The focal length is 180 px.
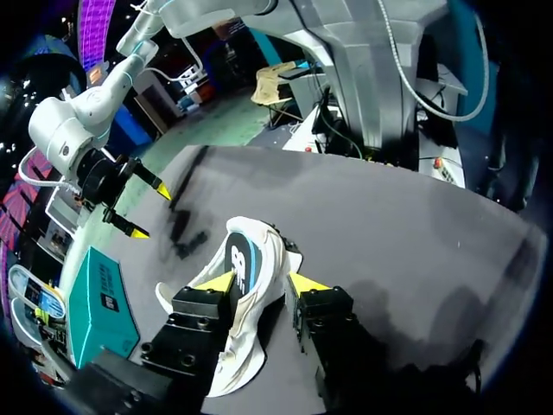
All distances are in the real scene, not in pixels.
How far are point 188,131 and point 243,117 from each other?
166.1cm

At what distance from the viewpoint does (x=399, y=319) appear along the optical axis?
0.529ft

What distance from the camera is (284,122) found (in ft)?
6.95

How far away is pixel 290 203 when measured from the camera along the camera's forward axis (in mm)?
352

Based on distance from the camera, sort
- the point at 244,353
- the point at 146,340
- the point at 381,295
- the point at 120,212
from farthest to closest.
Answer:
the point at 120,212, the point at 146,340, the point at 381,295, the point at 244,353

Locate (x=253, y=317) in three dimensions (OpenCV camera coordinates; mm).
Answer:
(-18, 125, 179)

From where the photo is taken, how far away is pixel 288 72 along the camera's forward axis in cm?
99.5

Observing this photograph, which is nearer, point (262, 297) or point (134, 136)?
point (262, 297)

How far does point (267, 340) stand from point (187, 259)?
25.3 centimetres

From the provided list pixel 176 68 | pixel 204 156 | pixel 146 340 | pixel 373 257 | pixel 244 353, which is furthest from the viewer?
pixel 176 68

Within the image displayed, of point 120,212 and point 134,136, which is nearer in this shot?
point 120,212

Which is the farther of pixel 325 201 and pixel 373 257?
pixel 325 201

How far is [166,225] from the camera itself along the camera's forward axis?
1.607ft

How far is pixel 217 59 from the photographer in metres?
3.63

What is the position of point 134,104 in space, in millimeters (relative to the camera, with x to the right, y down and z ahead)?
(-4052, -3073, 3686)

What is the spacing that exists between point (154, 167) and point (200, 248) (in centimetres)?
382.7

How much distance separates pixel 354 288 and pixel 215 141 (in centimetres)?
282.4

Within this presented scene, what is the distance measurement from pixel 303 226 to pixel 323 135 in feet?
2.07

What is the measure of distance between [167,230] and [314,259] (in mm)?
421

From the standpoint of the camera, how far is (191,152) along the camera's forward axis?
74.3cm

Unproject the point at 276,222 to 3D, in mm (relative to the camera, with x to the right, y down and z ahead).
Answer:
(13, 29, 337)

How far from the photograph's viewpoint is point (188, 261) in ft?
1.21

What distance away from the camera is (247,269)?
20.7cm
